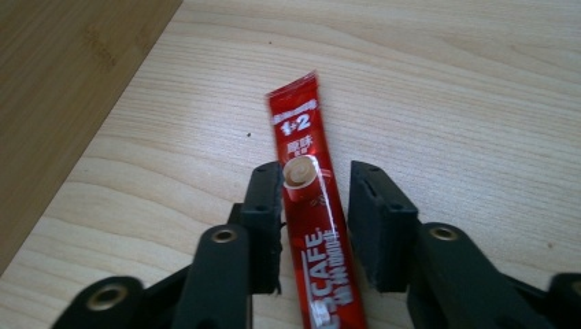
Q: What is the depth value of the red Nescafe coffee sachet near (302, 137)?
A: 12.7 cm
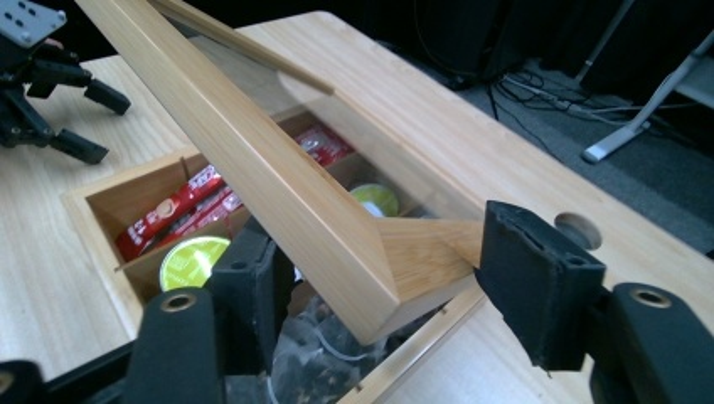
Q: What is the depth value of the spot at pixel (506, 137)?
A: 47.3 cm
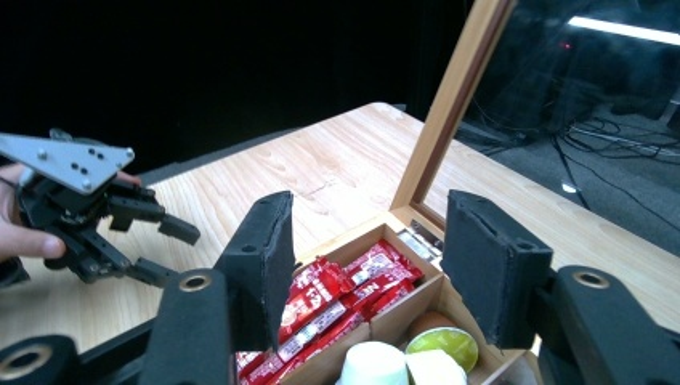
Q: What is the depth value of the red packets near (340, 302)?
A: 24.7 cm
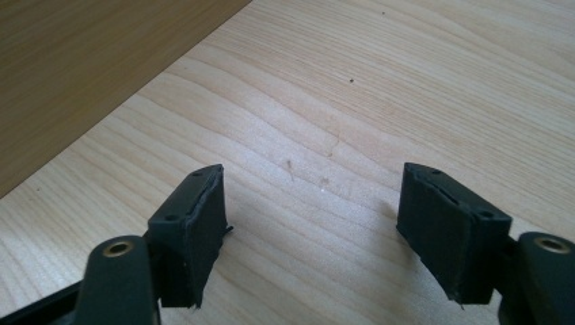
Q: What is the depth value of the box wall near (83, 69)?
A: 11.3 cm
